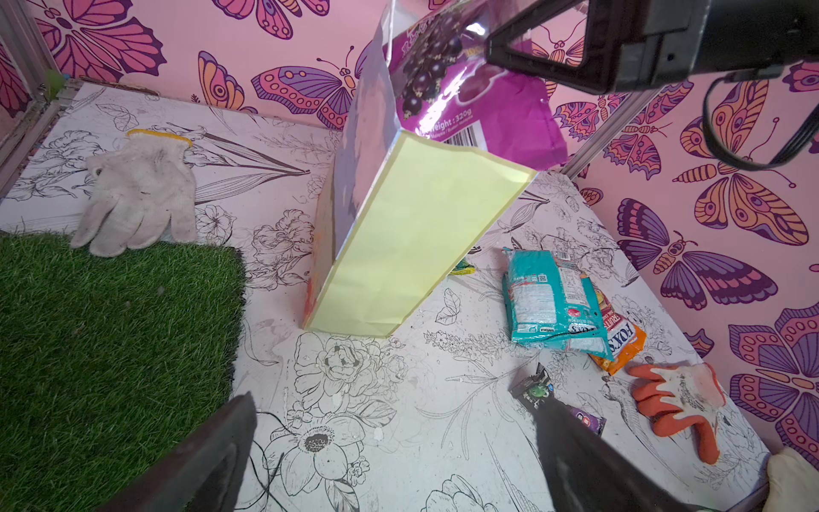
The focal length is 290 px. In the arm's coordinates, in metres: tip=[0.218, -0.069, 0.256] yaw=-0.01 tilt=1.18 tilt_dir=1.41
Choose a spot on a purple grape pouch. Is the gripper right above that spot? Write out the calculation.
Purple grape pouch: pixel (465, 102)
Spot straight below the gripper: (305, 475)
Gap right in the picture ~ 0.045 m
Gap up in the picture ~ 0.178 m
Picture right, in the arm's axes = (cos(yaw), sin(yaw)) = (cos(-0.01), sin(-0.01)) = (1.000, -0.010)
Picture up, in the arm's axes = (-sin(yaw), cos(yaw)) = (0.010, 1.000)
Move = gap right * picture right + gap up * picture up = 0.045 * (1.000, -0.010) + 0.178 * (0.010, 1.000) = (0.047, 0.178) m
Target = tip + move = (0.218, -0.069) + (0.047, 0.178) = (0.265, 0.109) m
Distance to move = sqrt(0.047**2 + 0.178**2) = 0.184 m
Lined up (within 0.02 m)? 0.184 >= 0.02, so no
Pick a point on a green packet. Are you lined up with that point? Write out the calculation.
Green packet: pixel (550, 297)
Spot straight below the gripper: (305, 475)
Gap right in the picture ~ 0.331 m
Gap up in the picture ~ 0.207 m
Picture right, in the arm's axes = (cos(yaw), sin(yaw)) = (cos(-0.01), sin(-0.01)) = (1.000, -0.010)
Picture up, in the arm's axes = (-sin(yaw), cos(yaw)) = (0.010, 1.000)
Move = gap right * picture right + gap up * picture up = 0.331 * (1.000, -0.010) + 0.207 * (0.010, 1.000) = (0.333, 0.204) m
Target = tip + move = (0.218, -0.069) + (0.333, 0.204) = (0.551, 0.135) m
Distance to move = sqrt(0.333**2 + 0.204**2) = 0.391 m
Lined up (within 0.02 m)? 0.391 >= 0.02, so no
